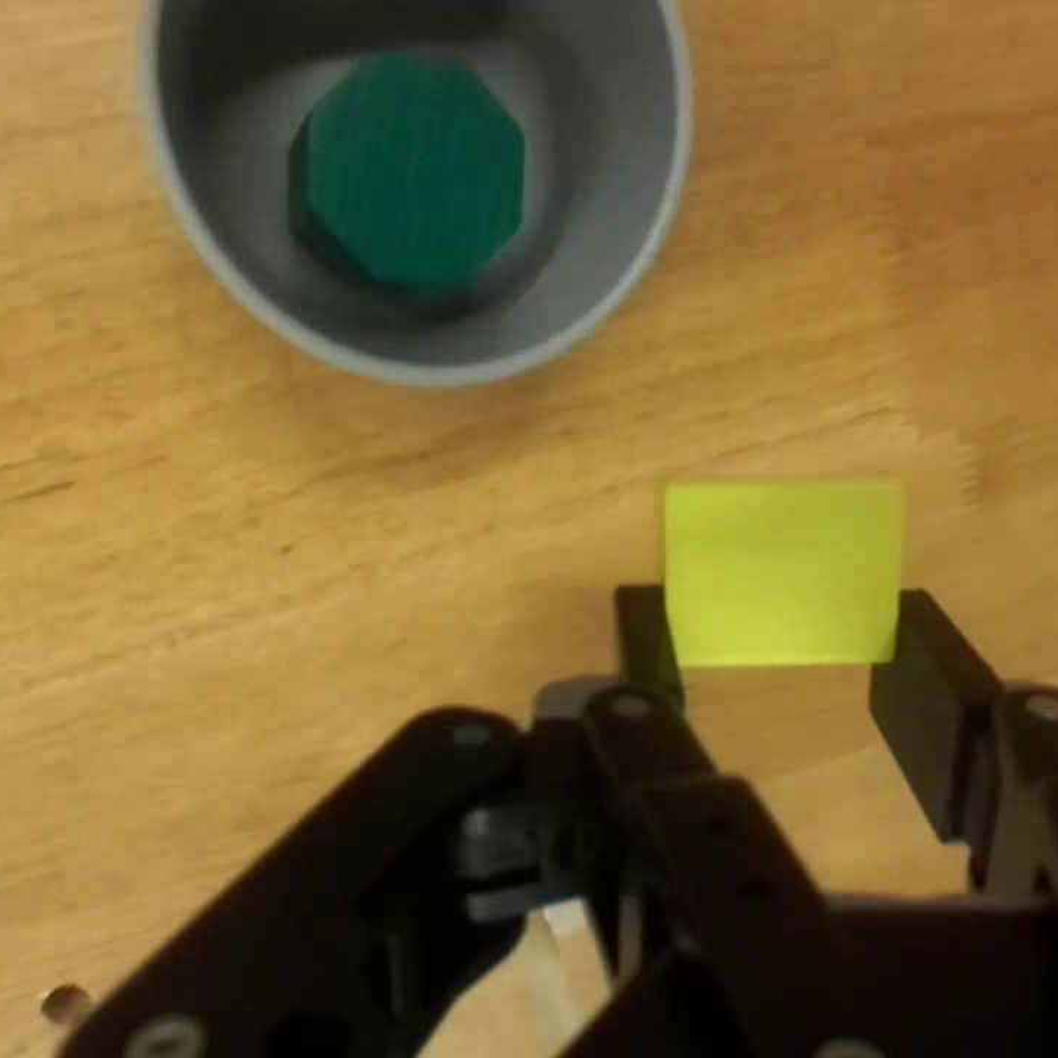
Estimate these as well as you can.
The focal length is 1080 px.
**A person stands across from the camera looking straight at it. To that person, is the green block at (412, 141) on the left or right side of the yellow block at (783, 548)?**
right

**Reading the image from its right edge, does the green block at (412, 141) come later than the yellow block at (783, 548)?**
yes

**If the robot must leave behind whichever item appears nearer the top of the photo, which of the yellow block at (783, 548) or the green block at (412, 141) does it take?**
the yellow block

